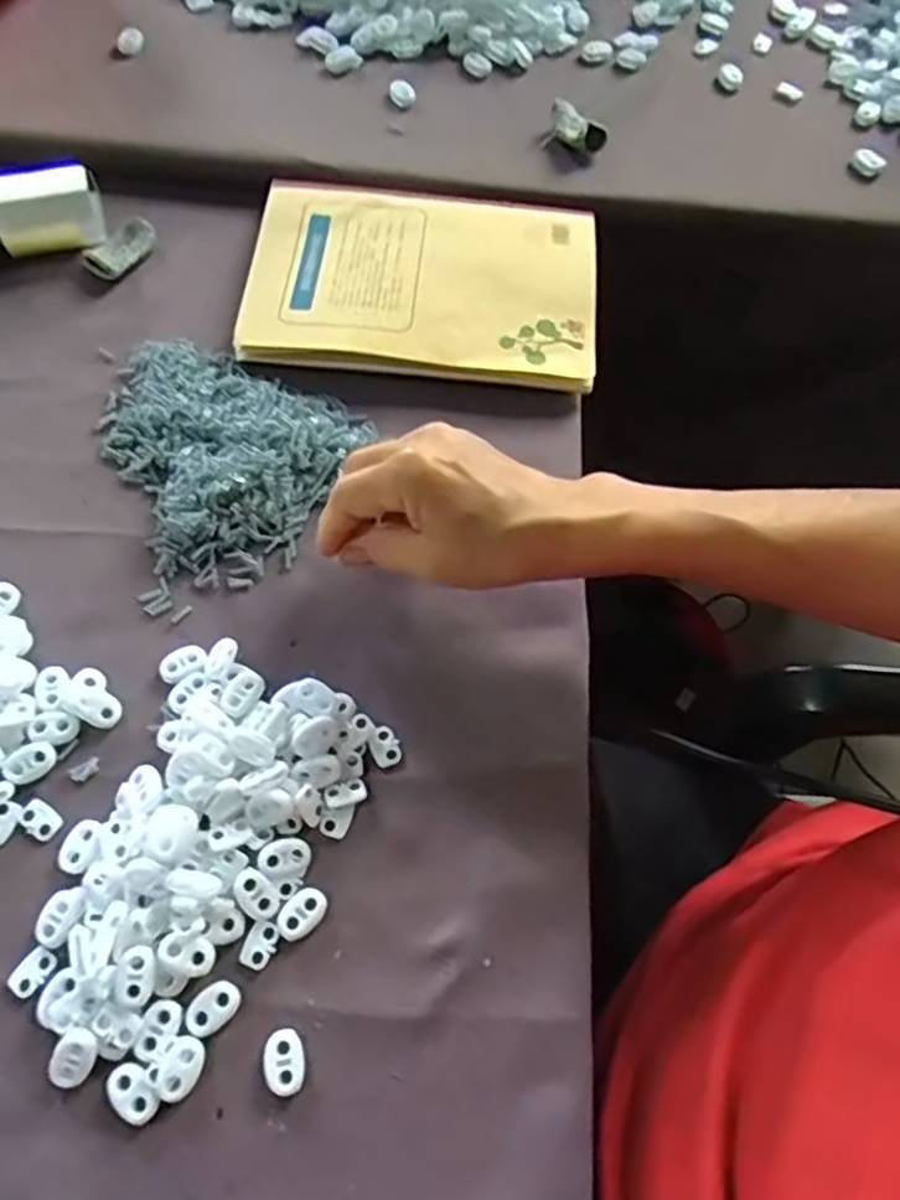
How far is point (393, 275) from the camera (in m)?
0.469
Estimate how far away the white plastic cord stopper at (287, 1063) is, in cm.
31.1
